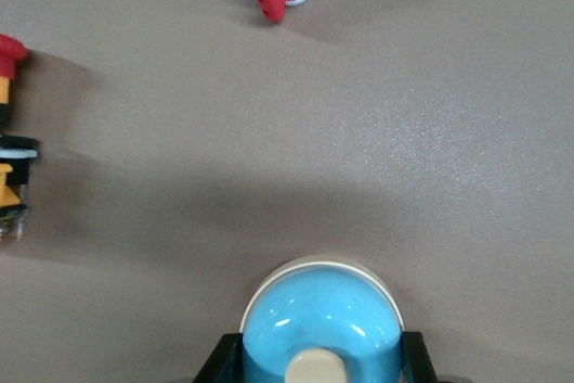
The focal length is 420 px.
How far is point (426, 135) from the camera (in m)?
0.167
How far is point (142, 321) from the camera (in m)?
0.166
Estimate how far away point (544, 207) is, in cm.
16.9
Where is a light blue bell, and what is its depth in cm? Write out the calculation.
Location: (321, 355)
Edge pixels: (244, 347), (399, 347)
Span in pixels = 399 - 244 = 155 px
Actual span ≈ 5.2 cm
Depth = focal length * actual span / span in pixels = 420 * 5.2 / 155 = 14.1 cm
